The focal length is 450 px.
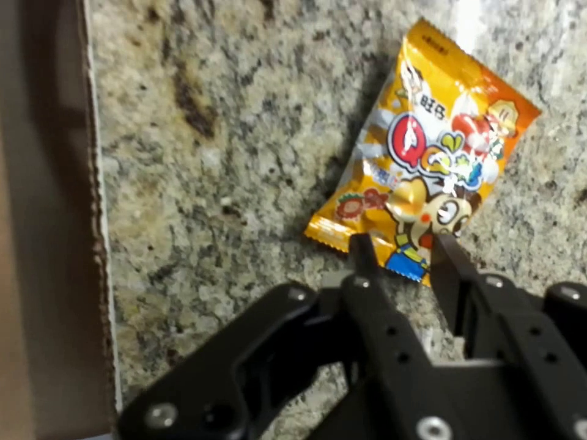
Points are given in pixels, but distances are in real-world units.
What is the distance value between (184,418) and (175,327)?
152mm

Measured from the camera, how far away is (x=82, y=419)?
222 mm

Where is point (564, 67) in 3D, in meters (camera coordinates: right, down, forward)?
(0.150, -0.085, 0.239)

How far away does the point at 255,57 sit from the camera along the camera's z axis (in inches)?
7.91

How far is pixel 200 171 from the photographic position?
0.209 meters

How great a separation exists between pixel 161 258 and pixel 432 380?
0.532 feet

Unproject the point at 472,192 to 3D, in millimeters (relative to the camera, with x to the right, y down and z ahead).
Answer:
(91, -14, 223)

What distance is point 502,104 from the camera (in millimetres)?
218

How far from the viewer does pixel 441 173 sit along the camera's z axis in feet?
0.708

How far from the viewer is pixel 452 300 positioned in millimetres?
148

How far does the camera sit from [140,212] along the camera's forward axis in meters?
0.208

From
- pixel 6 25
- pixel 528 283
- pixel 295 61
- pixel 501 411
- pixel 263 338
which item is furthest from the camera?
pixel 528 283

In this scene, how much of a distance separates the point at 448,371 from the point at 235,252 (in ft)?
0.478

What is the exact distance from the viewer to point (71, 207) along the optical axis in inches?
7.78

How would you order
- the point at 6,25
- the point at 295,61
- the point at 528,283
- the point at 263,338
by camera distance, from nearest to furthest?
the point at 263,338 < the point at 6,25 < the point at 295,61 < the point at 528,283

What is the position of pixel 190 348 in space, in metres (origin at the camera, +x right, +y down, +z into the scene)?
(-0.052, 0.065, 0.232)

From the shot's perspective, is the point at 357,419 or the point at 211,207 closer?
the point at 357,419

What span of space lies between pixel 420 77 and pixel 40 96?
6.33 inches

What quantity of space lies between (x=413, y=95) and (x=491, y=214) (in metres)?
0.094

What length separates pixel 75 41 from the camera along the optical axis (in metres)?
0.181

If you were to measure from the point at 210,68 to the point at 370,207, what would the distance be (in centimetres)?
9.7

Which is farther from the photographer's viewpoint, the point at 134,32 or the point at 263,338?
the point at 134,32

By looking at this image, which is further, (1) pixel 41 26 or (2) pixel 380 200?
(2) pixel 380 200
